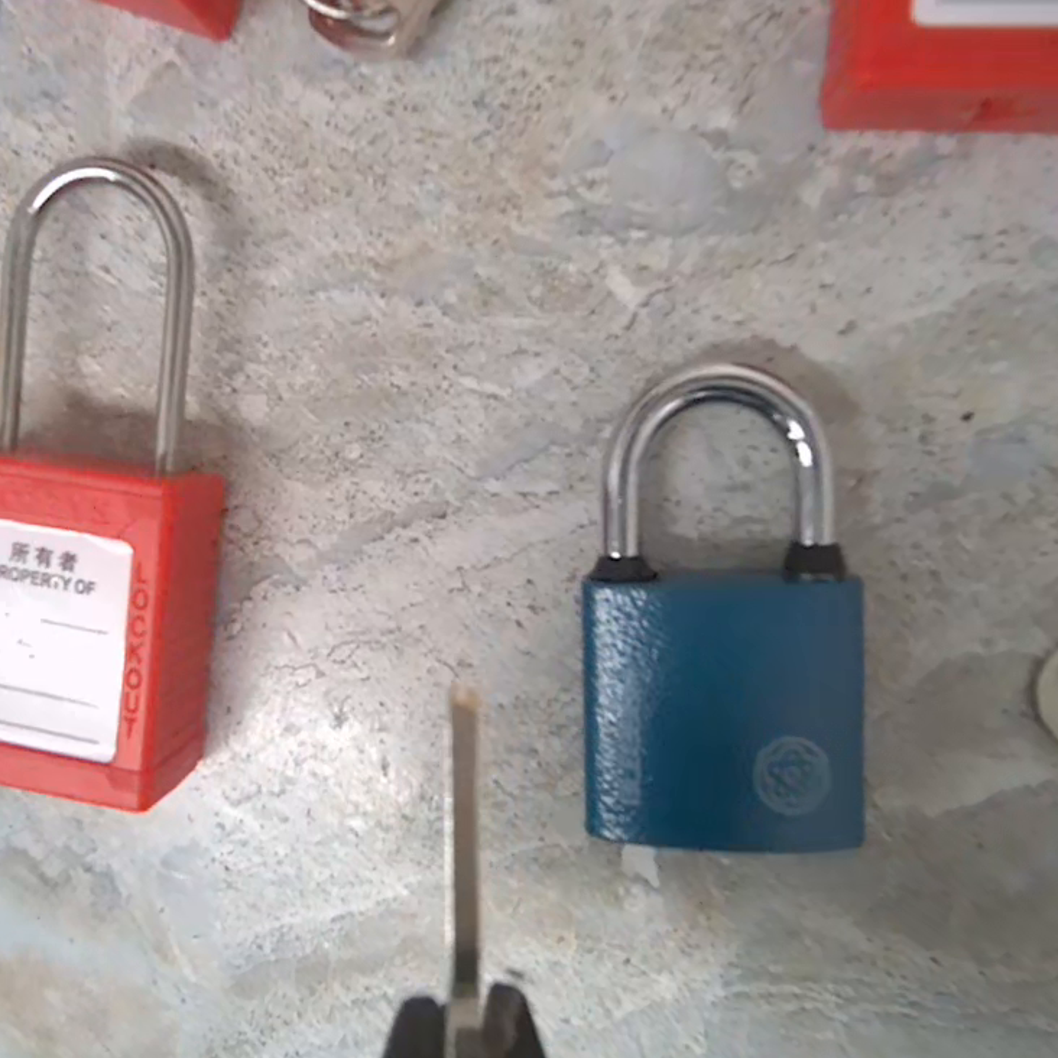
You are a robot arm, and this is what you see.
Question: If the camera had to face the blue padlock squarely, which way would it rotate, right or left?
[1] right
[2] left
Answer: [1]

Question: Suppose the image is cut in two down the middle and only the right piece is saved. Is the blue padlock in the saved piece?
[1] no
[2] yes
Answer: [2]

